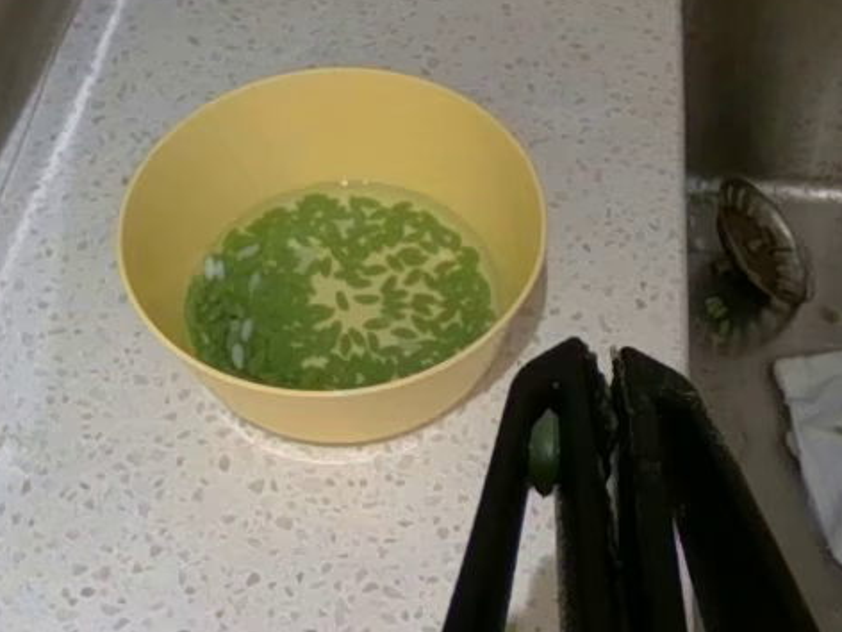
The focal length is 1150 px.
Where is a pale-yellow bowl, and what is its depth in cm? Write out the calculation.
Pixel: (320, 125)
Endpoints: (203, 379), (477, 105)
Size in pixels = sqrt((477 - 203)^2 + (379 - 105)^2) = 387 px
Real size: about 10.6 cm
Distance from the camera = focal length * real size / size in pixels = 1150 * 10.6 / 387 = 31.5 cm
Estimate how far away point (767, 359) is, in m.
0.51
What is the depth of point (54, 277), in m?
0.34
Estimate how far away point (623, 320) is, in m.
0.34
